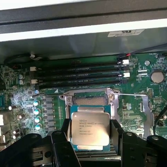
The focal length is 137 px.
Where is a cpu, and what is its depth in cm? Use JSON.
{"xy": [89, 129], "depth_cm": 14.1}
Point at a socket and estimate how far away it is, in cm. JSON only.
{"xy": [90, 101], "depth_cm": 22.8}
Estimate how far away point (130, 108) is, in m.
0.232
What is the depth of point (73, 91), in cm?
23.4
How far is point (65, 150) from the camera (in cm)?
8.3
